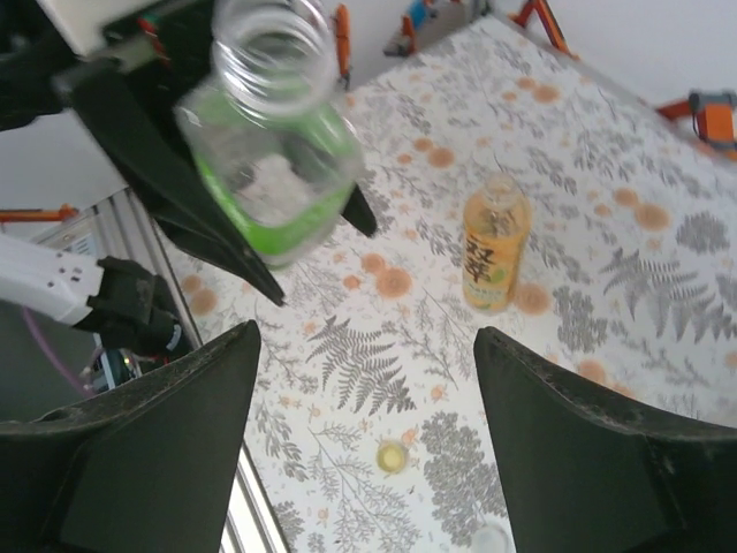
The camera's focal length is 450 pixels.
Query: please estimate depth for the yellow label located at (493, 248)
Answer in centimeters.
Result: The camera is 42.0 cm from the yellow label located at (493, 248).
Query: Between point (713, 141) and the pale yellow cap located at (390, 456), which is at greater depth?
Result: Point (713, 141) is the farther one.
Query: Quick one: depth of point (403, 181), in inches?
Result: Around 26.6 in.
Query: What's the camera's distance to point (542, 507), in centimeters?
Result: 9.1 cm from the camera.
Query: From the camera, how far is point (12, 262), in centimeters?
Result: 42.3 cm or so.
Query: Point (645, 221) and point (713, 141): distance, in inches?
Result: Estimated: 7.4 in.
